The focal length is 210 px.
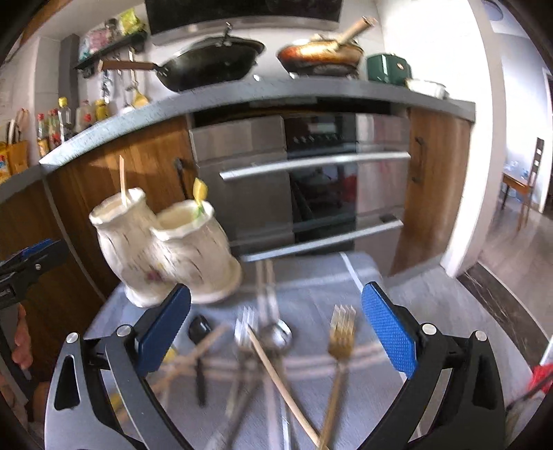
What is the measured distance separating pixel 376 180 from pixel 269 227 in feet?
1.092

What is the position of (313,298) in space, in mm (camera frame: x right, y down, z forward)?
(52, 92, 261)

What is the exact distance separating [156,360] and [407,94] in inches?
26.62

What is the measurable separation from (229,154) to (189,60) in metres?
0.338

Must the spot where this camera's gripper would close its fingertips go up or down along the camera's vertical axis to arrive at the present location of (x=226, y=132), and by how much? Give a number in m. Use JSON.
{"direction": "up", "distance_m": 0.239}

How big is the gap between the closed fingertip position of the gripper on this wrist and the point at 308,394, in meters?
0.129

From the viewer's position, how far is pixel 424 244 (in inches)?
29.40

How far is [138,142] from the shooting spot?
0.376m

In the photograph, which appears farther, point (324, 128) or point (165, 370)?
point (324, 128)

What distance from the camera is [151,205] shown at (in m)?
0.451

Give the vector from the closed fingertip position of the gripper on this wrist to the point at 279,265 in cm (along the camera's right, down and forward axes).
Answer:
(0.8, 2.3, 19.5)

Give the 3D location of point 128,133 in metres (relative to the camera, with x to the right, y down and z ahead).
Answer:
(-0.322, -0.207, 0.359)

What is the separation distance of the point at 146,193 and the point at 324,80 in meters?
0.477

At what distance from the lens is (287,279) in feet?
0.976

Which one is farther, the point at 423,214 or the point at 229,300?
the point at 423,214

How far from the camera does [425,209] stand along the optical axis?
65.1 cm

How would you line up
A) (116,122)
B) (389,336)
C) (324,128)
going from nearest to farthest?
1. (389,336)
2. (116,122)
3. (324,128)

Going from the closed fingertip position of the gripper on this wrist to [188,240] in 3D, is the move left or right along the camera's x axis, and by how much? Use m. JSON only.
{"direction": "left", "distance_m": 0.093}

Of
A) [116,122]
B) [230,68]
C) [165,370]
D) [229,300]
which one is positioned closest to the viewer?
[165,370]

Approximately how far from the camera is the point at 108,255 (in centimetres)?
20.4

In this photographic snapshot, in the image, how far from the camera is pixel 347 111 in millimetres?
507

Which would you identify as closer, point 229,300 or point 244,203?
point 229,300

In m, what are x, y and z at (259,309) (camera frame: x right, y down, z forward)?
(-0.019, 0.105, 0.257)

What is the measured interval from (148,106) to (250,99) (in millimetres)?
210

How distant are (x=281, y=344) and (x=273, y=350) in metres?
0.011

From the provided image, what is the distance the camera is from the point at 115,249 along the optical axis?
200 millimetres

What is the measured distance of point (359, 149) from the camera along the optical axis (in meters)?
0.495
